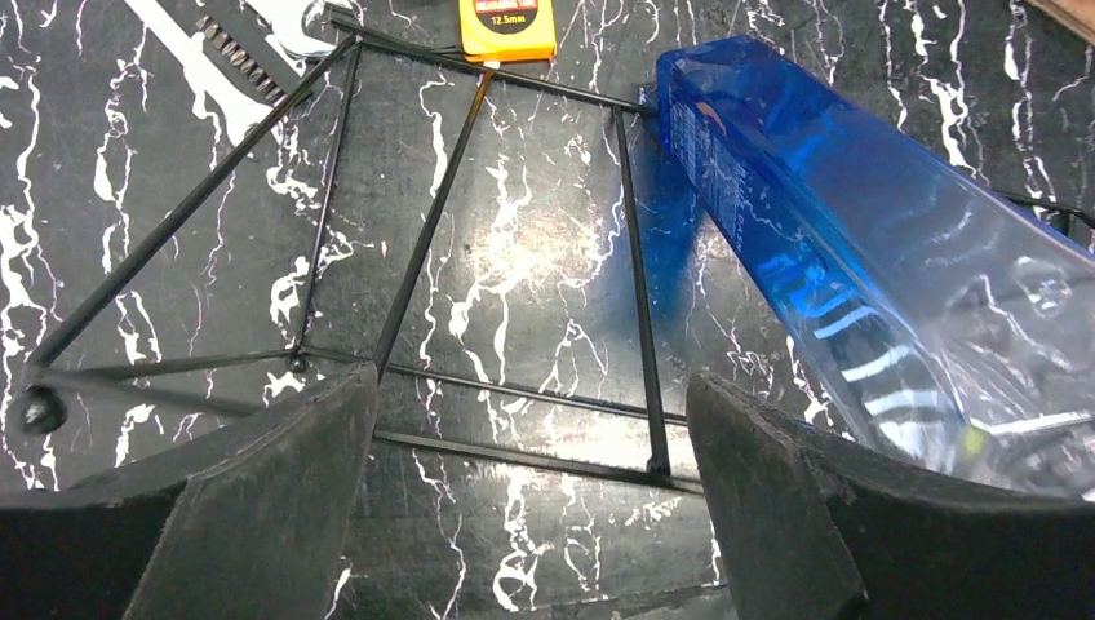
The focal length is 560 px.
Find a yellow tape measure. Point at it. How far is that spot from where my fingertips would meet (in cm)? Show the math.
Where the fingertips would meet: pixel (528, 382), depth ≈ 14.9 cm
Yellow tape measure: pixel (508, 26), depth ≈ 33.6 cm
Forward = object depth − fingertip depth = 33.6 − 14.9 = 18.7 cm
Right of the fingertips ≈ -1.5 cm
Down from the fingertips ≈ -19.2 cm
Straight-line distance = √(forward² + right² + down²) = √(18.7² + (-1.5)² + (-19.2)²) = 26.8 cm
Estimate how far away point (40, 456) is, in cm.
32.1
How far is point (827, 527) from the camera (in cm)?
7.8
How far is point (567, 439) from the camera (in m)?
0.354
